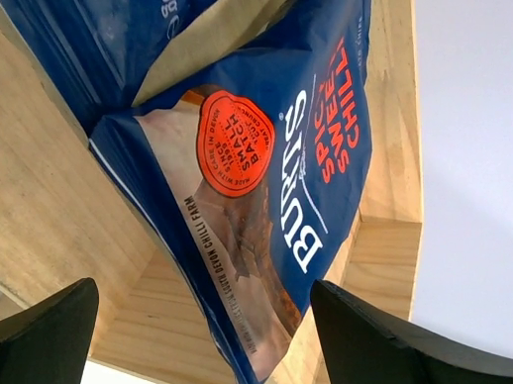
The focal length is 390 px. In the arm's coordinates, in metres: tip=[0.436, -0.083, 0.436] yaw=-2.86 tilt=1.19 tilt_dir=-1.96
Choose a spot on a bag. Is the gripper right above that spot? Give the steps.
Bag: pixel (244, 160)
Where the gripper would land: (206, 291)
Offset right in the picture ≈ -0.015 m, ignoring height (the point only appears right of the landing spot because of the viewpoint)
Offset up in the picture ≈ 0.046 m
Picture right, in the arm's axes = (cos(yaw), sin(yaw)) = (cos(-2.86), sin(-2.86)) = (-0.961, -0.278)
Picture up, in the arm's axes = (-sin(yaw), cos(yaw)) = (0.278, -0.961)
Move = offset right · picture right + offset up · picture up = -0.015 · (-0.961, -0.278) + 0.046 · (0.278, -0.961) = (0.027, -0.040) m
New position = tip + move = (0.436, -0.083) + (0.027, -0.040) = (0.463, -0.123) m
Distance to move = √(0.027² + (-0.040)²) = 0.048 m
Lined up (within 0.02 m)? 0.048 ≥ 0.02, so no
